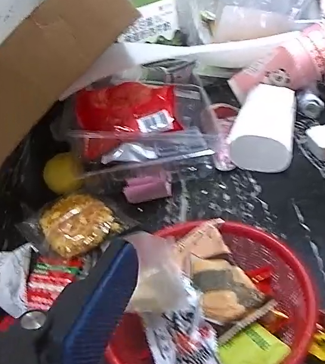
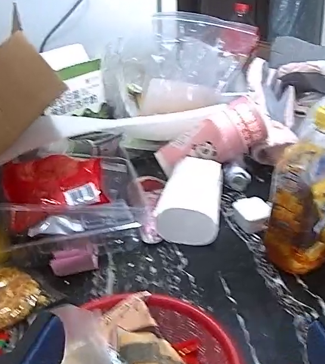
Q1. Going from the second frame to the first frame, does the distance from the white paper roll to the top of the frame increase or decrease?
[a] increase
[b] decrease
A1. b

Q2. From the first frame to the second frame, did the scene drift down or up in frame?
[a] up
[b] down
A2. b

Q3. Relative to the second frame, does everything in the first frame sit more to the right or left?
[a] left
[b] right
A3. b

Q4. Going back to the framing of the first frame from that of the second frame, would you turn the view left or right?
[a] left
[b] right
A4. a

